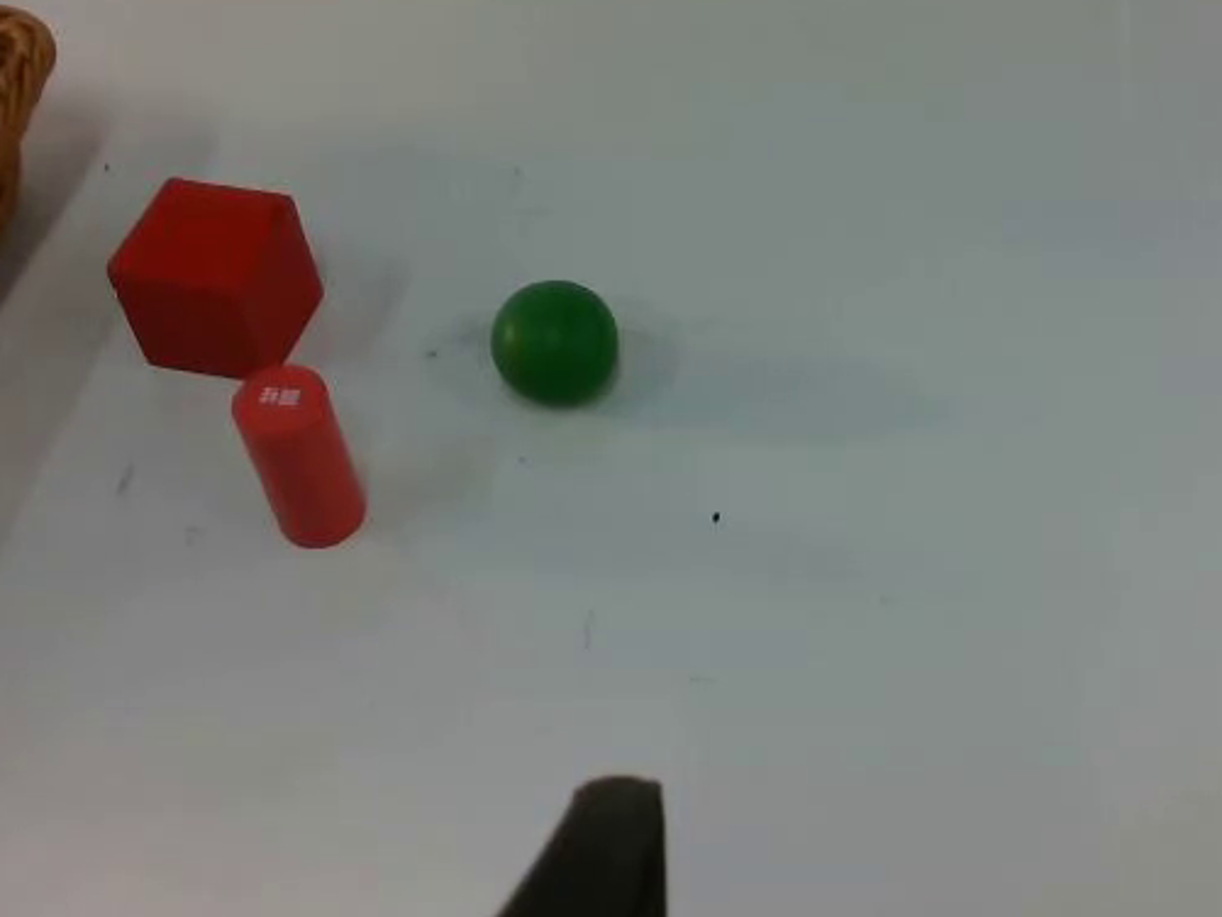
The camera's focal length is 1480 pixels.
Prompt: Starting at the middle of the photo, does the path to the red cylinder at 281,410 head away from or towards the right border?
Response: away from

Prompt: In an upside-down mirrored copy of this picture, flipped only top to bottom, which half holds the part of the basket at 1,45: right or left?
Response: left

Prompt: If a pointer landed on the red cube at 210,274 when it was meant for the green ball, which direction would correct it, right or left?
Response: right

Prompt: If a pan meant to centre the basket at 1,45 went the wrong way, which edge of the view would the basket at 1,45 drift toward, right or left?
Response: left

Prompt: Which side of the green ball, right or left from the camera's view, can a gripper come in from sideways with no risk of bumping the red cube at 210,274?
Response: right

